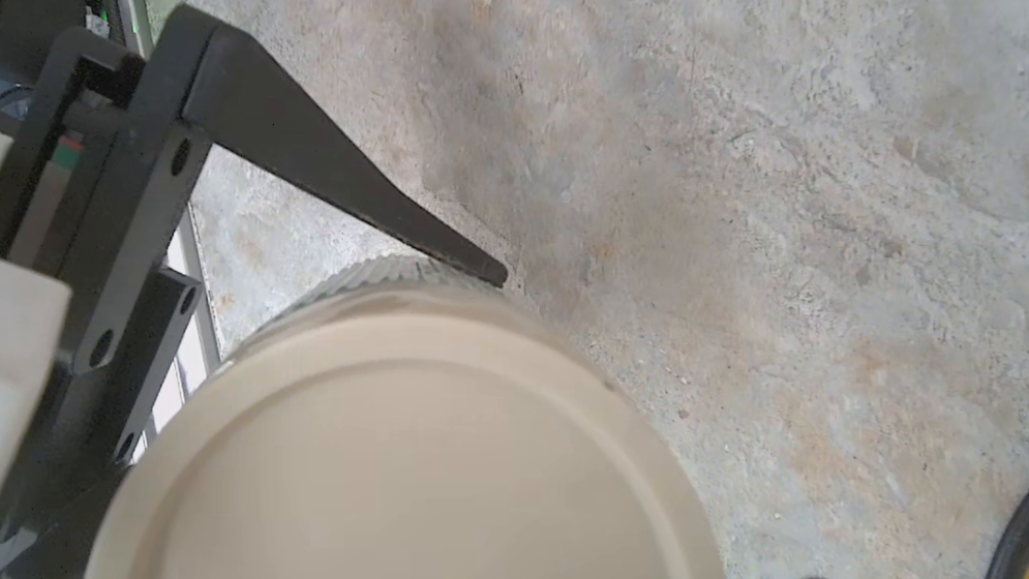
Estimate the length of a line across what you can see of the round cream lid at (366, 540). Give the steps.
True span ~ 7.1 cm
Edge pixels: (97, 540), (713, 540)
Apparent span = 713 - 97 = 616 px
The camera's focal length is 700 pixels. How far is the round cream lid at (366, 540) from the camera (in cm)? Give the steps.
Distance = focal length * true span / apparent span = 700 * 7.1 / 616 = 8.1 cm
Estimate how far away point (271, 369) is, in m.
0.079
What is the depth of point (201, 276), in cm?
37.1
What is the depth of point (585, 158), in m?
0.303
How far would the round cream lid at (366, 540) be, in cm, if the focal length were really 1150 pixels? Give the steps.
Distance = focal length * true span / apparent span = 1150 * 7.1 / 616 = 13.3 cm
